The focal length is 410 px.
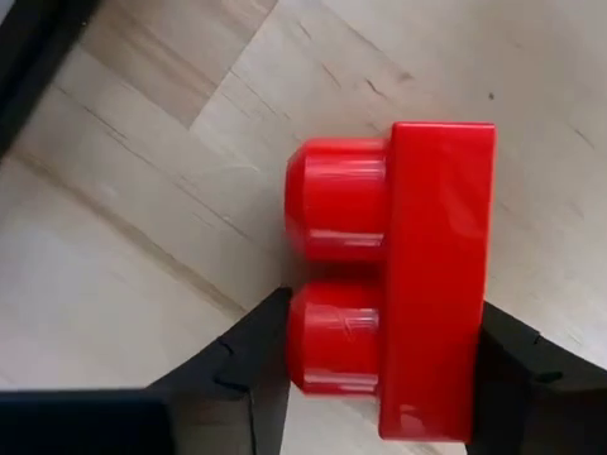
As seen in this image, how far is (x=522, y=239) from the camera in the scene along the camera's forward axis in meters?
0.102

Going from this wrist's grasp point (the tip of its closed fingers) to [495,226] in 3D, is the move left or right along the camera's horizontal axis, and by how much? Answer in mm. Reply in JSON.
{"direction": "right", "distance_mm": 33}

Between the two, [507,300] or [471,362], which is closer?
[471,362]

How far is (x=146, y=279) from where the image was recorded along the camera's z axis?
110mm

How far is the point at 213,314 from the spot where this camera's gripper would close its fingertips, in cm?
4.0

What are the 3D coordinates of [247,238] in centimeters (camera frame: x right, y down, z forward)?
(-1.4, 0.3, 10.6)

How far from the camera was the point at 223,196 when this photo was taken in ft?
0.344

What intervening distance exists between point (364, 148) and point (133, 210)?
6.3 cm

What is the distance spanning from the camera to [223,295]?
110mm

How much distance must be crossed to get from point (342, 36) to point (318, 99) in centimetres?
1.6

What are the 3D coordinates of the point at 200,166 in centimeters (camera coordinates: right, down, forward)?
(-2.6, -1.5, 10.4)

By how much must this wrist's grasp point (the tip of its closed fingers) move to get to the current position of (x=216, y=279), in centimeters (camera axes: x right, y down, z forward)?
(-3.8, -0.6, 0.0)

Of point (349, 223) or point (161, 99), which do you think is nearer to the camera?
point (349, 223)

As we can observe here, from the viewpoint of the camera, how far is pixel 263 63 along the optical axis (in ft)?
0.324

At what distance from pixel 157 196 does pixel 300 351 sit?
5.5cm

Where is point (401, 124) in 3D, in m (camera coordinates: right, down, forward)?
(0.018, -0.019, 0.074)

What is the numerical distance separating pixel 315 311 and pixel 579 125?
7.9 centimetres

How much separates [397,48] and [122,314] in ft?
0.323

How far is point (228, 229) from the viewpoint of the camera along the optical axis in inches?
4.18

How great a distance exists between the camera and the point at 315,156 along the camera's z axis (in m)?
0.080

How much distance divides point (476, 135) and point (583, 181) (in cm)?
4.9

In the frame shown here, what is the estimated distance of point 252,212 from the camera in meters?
0.105

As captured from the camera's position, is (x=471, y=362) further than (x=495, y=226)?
No

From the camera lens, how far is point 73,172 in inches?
4.19

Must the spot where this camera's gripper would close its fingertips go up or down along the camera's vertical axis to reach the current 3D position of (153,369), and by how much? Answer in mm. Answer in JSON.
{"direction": "down", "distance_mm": 19}
